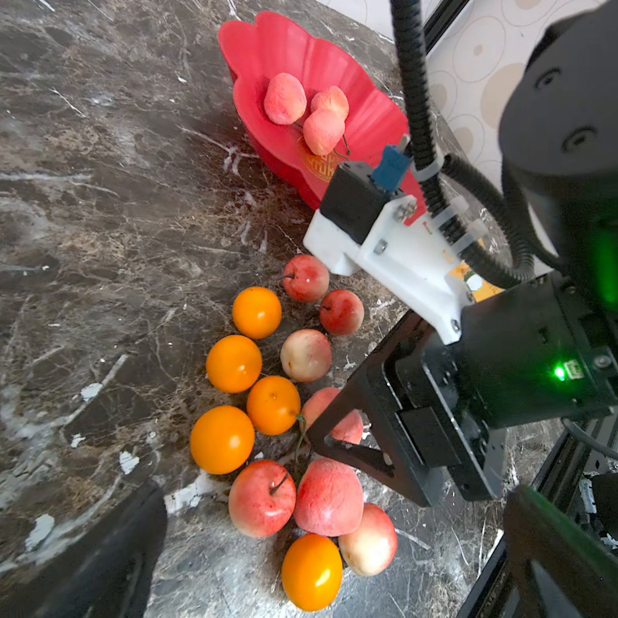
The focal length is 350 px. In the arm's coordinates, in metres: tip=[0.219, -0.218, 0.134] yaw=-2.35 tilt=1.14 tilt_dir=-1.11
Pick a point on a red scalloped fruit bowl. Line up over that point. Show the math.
Red scalloped fruit bowl: pixel (267, 48)
Spot straight below the gripper: (197, 523)
Error right in the image ≈ -0.021 m, ignoring height (the point only appears right of the landing spot because of the viewpoint)
Error up in the image ≈ 0.386 m
Image right, in the arm's axes = (cos(yaw), sin(yaw)) = (cos(-2.35), sin(-2.35)) = (-0.703, -0.711)
Image up, in the arm's axes = (-sin(yaw), cos(yaw)) = (0.711, -0.703)
Move = error right * image right + error up * image up = -0.021 * (-0.703, -0.711) + 0.386 * (0.711, -0.703) = (0.289, -0.256) m
Target = tip + move = (0.219, -0.218) + (0.289, -0.256) = (0.508, -0.474) m
Length of the move = sqrt(0.289^2 + (-0.256)^2) = 0.386 m
Lined up before moving (within 0.02 m)? 0.386 >= 0.02, so no
